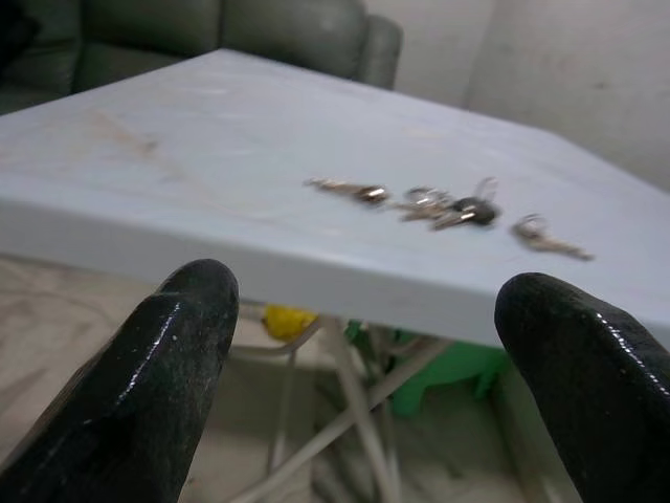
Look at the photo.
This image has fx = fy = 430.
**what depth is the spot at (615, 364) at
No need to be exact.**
approximately 7 cm

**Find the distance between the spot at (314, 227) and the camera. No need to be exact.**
approximately 30 cm

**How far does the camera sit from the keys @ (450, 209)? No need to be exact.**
approximately 38 cm

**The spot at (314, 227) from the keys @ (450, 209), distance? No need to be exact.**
approximately 14 cm

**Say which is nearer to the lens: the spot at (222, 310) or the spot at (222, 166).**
the spot at (222, 310)

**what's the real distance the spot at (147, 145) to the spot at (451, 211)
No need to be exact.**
approximately 27 cm

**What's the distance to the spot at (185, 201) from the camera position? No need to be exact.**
approximately 29 cm

